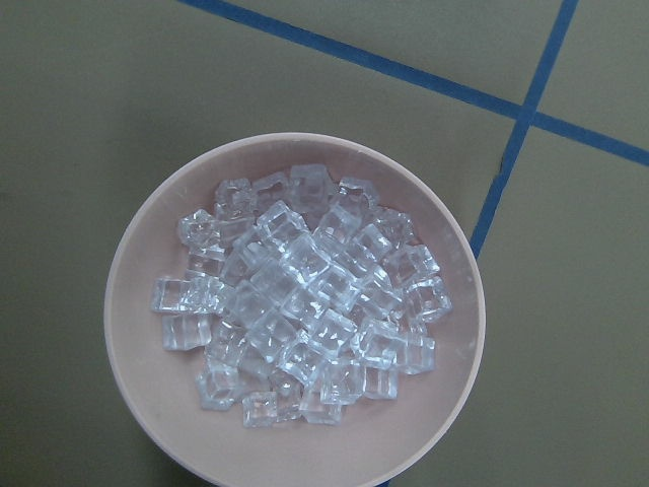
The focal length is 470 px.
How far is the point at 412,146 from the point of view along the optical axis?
329 mm

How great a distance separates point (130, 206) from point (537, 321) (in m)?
0.308

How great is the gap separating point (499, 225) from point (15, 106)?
354 mm

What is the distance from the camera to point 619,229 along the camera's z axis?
335 millimetres

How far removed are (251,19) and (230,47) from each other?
0.023 meters

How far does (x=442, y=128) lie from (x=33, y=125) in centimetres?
28.9

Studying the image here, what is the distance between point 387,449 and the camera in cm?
27.4

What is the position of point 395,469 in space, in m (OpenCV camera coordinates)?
(0.039, 0.125, 0.258)

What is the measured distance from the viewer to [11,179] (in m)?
0.337

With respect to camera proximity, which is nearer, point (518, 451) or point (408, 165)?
point (408, 165)

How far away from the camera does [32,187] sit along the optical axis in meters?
0.337

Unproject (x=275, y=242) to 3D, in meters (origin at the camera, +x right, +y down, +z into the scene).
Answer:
(-0.031, 0.001, 0.285)

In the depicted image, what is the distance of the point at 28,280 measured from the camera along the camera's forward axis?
0.346m

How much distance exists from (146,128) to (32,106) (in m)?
0.082

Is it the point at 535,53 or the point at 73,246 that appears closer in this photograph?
the point at 535,53

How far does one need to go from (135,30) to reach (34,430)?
1.011ft

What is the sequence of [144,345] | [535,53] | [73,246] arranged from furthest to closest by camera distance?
1. [73,246]
2. [535,53]
3. [144,345]

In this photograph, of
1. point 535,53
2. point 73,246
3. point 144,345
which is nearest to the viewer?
point 144,345

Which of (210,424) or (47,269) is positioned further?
(47,269)

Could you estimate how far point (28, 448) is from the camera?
0.363 metres

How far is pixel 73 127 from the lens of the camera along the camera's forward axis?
13.05 inches

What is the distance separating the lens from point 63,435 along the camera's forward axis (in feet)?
1.184

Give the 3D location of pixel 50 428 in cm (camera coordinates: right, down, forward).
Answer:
(-21.2, 14.4, 36.0)
